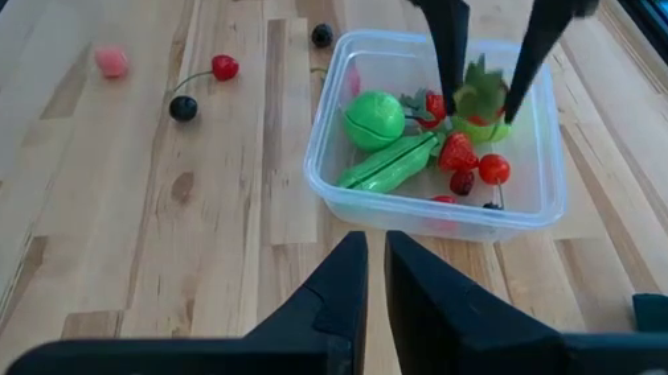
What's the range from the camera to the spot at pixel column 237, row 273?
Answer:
About 31.7 cm
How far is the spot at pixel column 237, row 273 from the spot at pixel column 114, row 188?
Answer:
About 13.6 cm
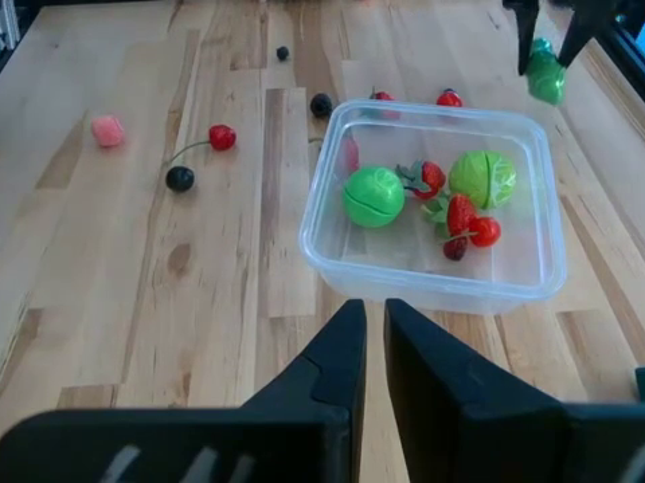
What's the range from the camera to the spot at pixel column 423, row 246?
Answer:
About 36.0 cm
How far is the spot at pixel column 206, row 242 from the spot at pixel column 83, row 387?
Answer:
About 13.9 cm
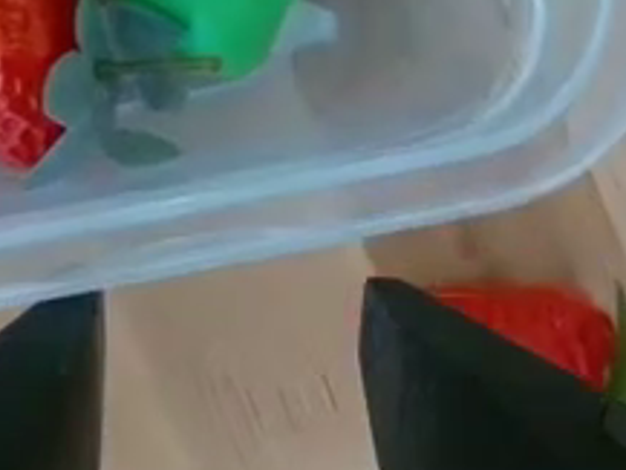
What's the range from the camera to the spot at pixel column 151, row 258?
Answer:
About 16.2 cm
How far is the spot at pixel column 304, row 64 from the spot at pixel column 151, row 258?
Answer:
About 4.4 cm
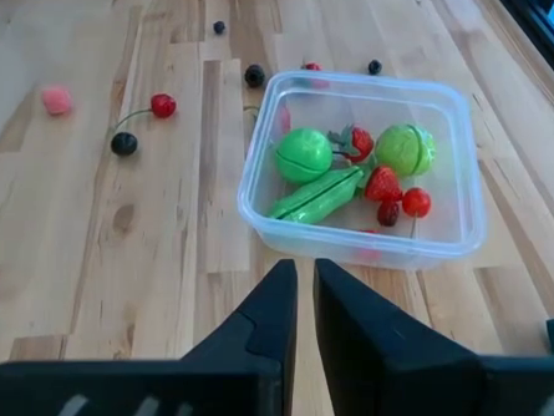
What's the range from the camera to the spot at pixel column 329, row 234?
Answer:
About 29.7 cm
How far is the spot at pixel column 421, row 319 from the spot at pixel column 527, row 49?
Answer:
About 44.0 cm
